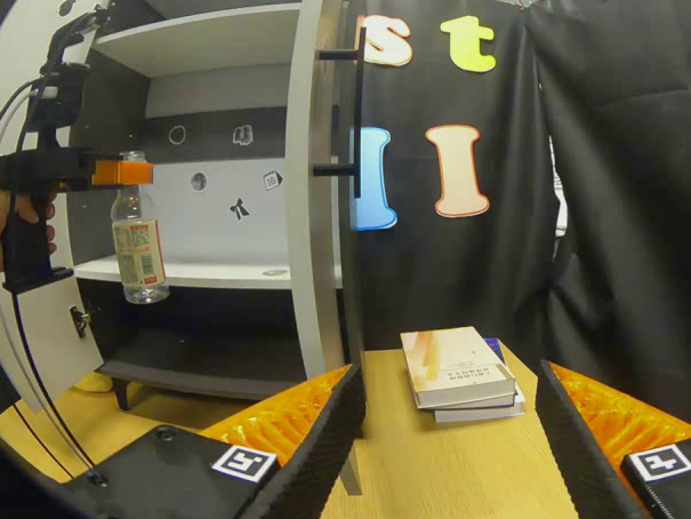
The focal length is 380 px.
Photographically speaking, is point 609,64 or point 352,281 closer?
point 352,281

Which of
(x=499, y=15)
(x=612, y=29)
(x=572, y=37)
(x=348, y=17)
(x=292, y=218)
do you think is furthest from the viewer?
(x=499, y=15)

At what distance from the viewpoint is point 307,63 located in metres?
0.211

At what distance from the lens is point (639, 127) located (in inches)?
21.84

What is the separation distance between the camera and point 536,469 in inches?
16.81

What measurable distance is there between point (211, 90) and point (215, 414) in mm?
780

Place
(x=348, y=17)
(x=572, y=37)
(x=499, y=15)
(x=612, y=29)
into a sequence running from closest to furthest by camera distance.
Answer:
1. (x=348, y=17)
2. (x=612, y=29)
3. (x=572, y=37)
4. (x=499, y=15)

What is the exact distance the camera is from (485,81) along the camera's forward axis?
0.912m

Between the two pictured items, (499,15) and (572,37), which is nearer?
(572,37)

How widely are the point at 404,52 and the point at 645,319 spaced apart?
3.479 feet

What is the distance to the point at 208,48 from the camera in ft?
1.898

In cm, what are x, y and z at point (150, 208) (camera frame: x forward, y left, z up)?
(40.7, 25.2, 6.0)

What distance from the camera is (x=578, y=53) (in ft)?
2.260

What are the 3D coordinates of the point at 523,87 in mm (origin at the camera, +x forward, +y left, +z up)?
(903, -530, 610)

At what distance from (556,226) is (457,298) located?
16.10 inches

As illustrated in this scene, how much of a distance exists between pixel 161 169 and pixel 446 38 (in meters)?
0.922

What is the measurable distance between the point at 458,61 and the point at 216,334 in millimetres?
1075

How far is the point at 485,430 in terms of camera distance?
1.852ft

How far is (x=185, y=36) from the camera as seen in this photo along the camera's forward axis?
505 mm

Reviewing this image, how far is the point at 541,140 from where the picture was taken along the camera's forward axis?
0.921m

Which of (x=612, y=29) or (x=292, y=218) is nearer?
(x=292, y=218)

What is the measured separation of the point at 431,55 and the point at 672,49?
2.265 ft

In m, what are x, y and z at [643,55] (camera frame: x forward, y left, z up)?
(0.483, -0.650, 0.529)
